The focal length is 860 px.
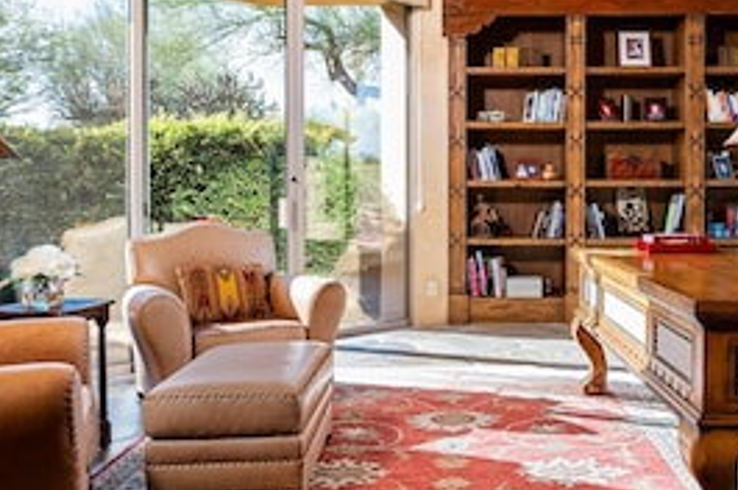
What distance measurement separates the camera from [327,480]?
309 cm

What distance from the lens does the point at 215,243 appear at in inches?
168

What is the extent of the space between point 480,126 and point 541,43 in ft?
3.11

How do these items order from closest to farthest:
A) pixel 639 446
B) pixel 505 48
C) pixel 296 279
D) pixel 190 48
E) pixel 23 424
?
pixel 23 424 → pixel 639 446 → pixel 296 279 → pixel 190 48 → pixel 505 48

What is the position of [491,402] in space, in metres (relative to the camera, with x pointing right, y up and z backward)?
(0.60, -0.74, -4.12)

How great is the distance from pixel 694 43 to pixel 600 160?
3.76ft

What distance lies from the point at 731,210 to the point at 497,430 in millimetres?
3687

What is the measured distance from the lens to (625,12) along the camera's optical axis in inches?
245

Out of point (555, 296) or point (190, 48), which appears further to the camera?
point (555, 296)

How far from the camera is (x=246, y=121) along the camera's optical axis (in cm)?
556

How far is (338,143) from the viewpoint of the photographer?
6.07 m

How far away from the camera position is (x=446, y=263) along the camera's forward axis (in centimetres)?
652

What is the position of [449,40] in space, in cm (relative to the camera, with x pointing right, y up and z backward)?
(63, 156, -645)

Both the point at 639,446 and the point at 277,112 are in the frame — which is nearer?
the point at 639,446

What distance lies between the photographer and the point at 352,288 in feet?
20.3

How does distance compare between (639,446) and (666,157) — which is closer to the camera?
(639,446)

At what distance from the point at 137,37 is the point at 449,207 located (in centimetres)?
260

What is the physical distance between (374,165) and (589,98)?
1.79 m

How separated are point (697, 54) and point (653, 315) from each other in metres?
4.21

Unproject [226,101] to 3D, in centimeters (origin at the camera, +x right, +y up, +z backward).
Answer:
(-86, 90, -544)

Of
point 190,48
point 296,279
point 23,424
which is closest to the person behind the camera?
point 23,424

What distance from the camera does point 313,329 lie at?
13.3ft

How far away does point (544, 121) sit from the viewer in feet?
21.1
